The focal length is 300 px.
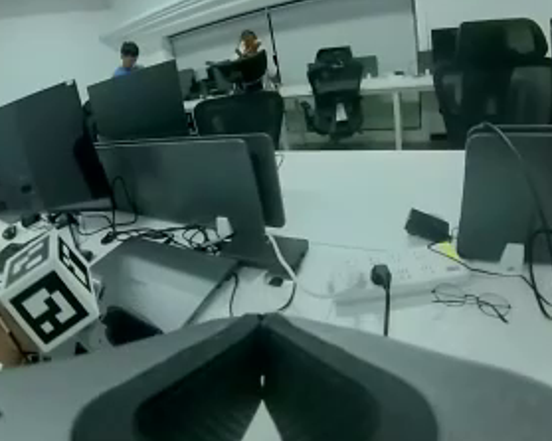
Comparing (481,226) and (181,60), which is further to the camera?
(181,60)

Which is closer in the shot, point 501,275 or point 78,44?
point 501,275

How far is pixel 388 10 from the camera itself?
279.5 cm

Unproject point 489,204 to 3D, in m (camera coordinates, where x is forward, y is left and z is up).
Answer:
(0.457, -0.366, 0.016)

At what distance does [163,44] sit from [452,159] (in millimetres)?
4686

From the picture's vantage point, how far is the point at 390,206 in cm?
77.5

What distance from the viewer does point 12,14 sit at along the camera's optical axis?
257.6 cm

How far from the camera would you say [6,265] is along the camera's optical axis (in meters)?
0.237

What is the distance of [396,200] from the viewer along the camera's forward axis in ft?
2.609

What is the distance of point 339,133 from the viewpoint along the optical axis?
2.740m

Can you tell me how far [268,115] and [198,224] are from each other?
33.07 inches

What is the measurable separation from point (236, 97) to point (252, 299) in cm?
124.4

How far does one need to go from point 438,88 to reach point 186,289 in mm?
1119

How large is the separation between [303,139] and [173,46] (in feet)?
8.888

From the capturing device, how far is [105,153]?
2.780ft

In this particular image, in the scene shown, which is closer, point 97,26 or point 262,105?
point 262,105

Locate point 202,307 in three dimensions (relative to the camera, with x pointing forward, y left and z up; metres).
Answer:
(0.569, 0.139, -0.171)

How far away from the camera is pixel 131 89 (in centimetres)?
93.3

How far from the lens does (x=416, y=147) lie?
3204 millimetres

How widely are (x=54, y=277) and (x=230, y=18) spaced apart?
4420 mm

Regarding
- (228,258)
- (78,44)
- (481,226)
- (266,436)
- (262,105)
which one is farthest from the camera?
(78,44)

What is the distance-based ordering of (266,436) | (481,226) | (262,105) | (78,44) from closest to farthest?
(266,436)
(481,226)
(262,105)
(78,44)

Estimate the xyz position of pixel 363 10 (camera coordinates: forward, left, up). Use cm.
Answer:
(290.9, -106.5, 241.7)
